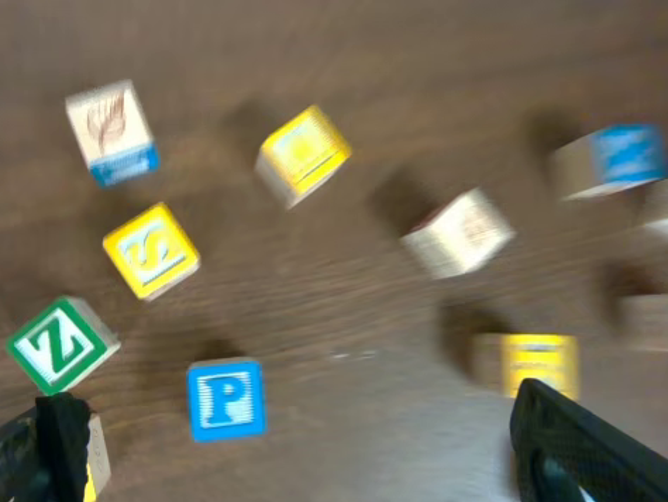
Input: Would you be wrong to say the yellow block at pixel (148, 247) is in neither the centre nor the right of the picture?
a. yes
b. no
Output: b
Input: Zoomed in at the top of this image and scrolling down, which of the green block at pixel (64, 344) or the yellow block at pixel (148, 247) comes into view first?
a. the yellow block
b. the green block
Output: a
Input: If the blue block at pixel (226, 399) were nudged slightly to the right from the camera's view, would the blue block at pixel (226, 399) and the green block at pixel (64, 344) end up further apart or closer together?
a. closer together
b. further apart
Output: b
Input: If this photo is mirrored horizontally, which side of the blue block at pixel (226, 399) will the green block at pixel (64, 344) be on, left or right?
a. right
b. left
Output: a
